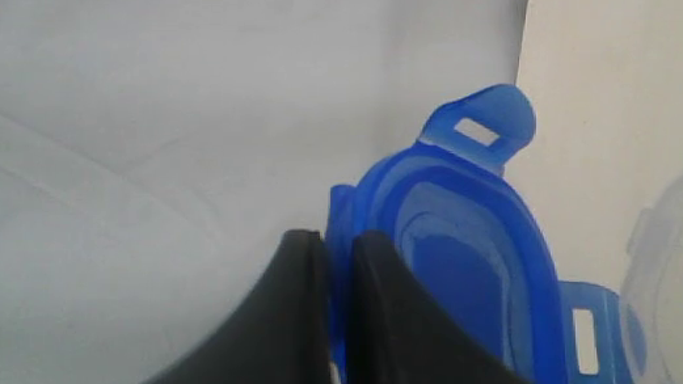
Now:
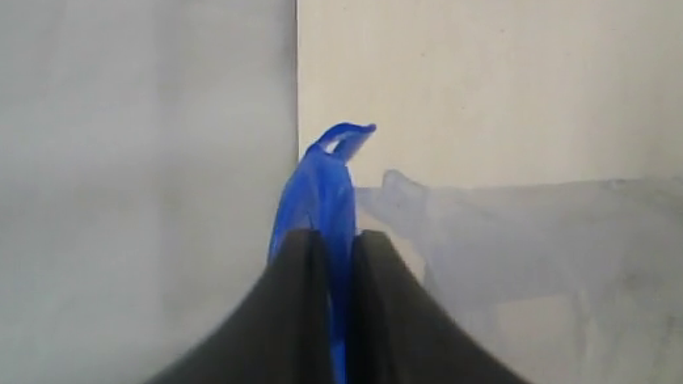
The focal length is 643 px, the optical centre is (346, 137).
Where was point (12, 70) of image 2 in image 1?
[260, 2]
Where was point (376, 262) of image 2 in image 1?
on the gripper
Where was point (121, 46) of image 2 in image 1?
out of view
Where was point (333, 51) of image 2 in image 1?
[575, 15]
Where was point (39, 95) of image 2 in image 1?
[281, 29]
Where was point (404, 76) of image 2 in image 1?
[671, 50]
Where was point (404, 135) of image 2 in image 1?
[659, 115]
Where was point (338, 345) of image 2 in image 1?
on the gripper
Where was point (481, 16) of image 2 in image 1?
out of view
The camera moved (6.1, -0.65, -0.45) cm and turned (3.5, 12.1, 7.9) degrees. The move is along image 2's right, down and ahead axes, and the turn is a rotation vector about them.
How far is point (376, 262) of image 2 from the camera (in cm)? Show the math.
Same point in image 1: it moves with the camera, so can't triangulate
Depth by eye ≈ 10.1 cm
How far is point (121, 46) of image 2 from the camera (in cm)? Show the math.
Same point in image 1: out of view, so can't triangulate
Depth by eye ≈ 47.8 cm
